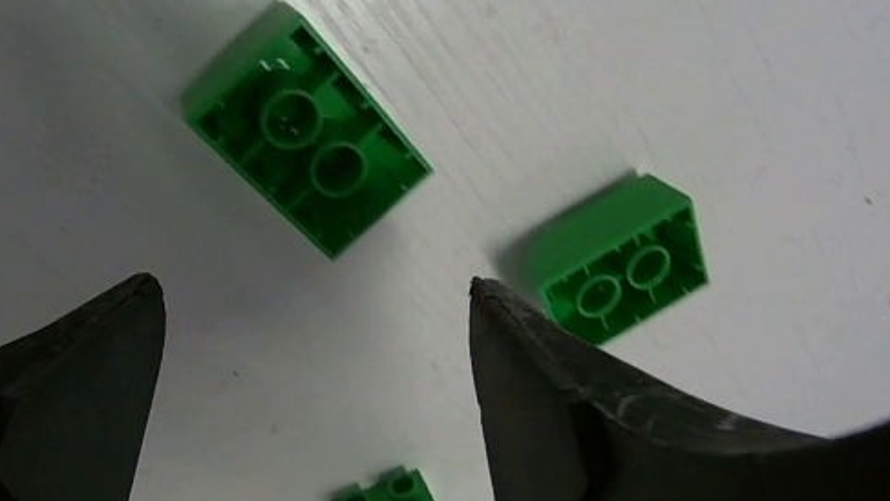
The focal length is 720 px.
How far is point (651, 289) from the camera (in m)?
0.204
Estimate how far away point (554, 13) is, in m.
0.181
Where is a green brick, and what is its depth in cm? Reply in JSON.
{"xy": [276, 105], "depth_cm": 15.1}
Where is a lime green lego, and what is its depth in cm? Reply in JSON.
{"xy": [618, 258], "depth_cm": 19.5}
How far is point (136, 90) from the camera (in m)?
0.161
